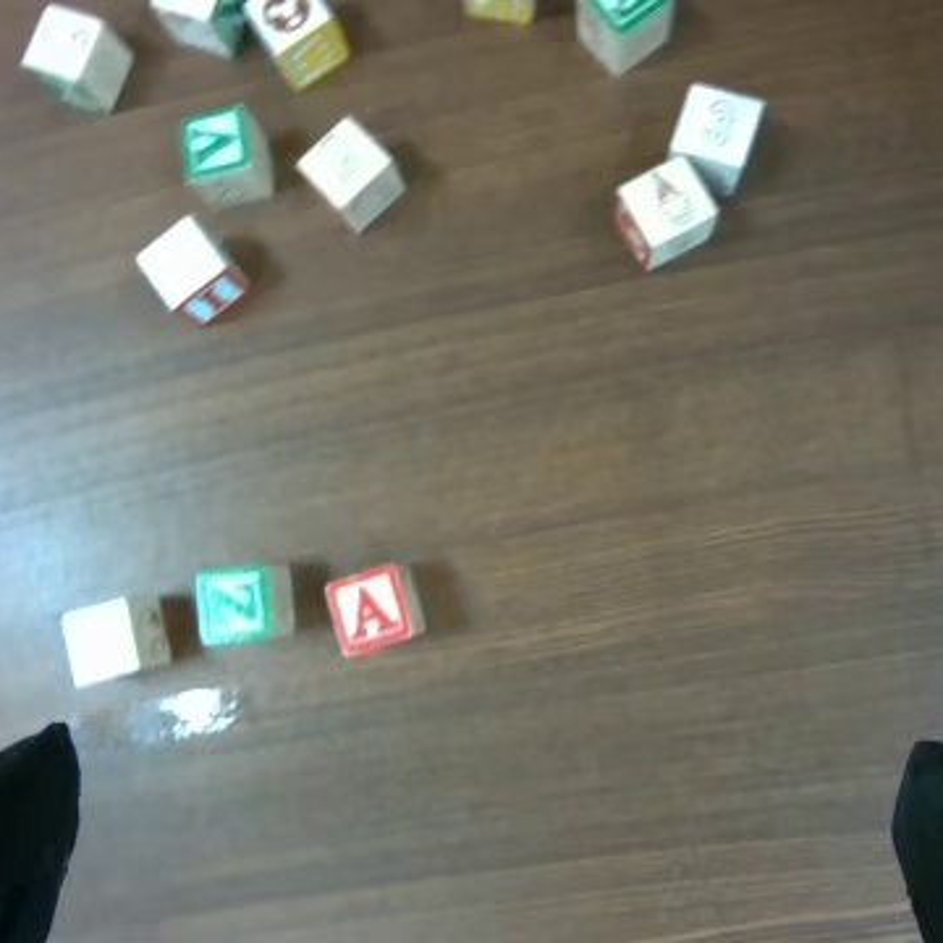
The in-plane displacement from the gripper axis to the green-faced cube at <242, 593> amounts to 10 cm left and 12 cm down.
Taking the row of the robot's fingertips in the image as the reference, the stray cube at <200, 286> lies above it.
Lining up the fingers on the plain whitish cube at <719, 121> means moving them 9 cm right and 6 cm up.
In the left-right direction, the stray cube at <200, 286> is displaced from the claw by 12 cm left.
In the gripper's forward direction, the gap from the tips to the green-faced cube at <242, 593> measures 22 cm.
